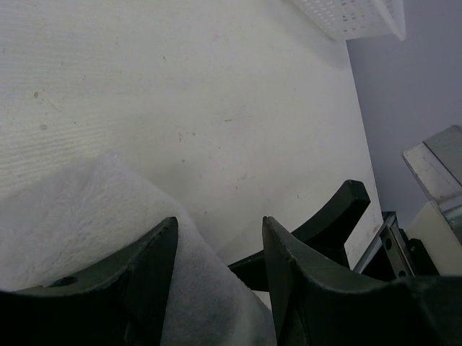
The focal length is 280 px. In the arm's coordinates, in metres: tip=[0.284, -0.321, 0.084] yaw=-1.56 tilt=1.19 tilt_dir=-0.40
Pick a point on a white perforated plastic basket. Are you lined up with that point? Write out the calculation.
White perforated plastic basket: pixel (345, 19)
Where the gripper would land if it went straight down: (147, 222)
Gap right in the picture ≈ 0.273 m
Gap up in the picture ≈ 0.296 m
Picture right, in the arm's axes = (cos(yaw), sin(yaw)) = (cos(-1.56), sin(-1.56)) = (0.011, -1.000)
Picture up, in the arm's axes = (-sin(yaw), cos(yaw)) = (1.000, 0.011)
Move = gap right * picture right + gap up * picture up = 0.273 * (0.011, -1.000) + 0.296 * (1.000, 0.011) = (0.299, -0.270) m
New position = tip + move = (0.284, -0.321) + (0.299, -0.270) = (0.583, -0.591) m
Length of the move = sqrt(0.299^2 + (-0.270)^2) = 0.403 m
Lined up (within 0.02 m)? 0.403 >= 0.02, so no
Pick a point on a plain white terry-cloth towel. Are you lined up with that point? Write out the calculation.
Plain white terry-cloth towel: pixel (94, 207)
Where the gripper would land if it went straight down: (147, 222)
Gap right in the picture ≈ -0.045 m
Gap up in the picture ≈ 0.008 m
Picture right, in the arm's axes = (cos(yaw), sin(yaw)) = (cos(-1.56), sin(-1.56)) = (0.011, -1.000)
Picture up, in the arm's axes = (-sin(yaw), cos(yaw)) = (1.000, 0.011)
Move = gap right * picture right + gap up * picture up = -0.045 * (0.011, -1.000) + 0.008 * (1.000, 0.011) = (0.008, 0.045) m
New position = tip + move = (0.284, -0.321) + (0.008, 0.045) = (0.292, -0.276) m
Length of the move = sqrt(0.008^2 + 0.045^2) = 0.046 m
Lined up (within 0.02 m)? 0.046 >= 0.02, so no
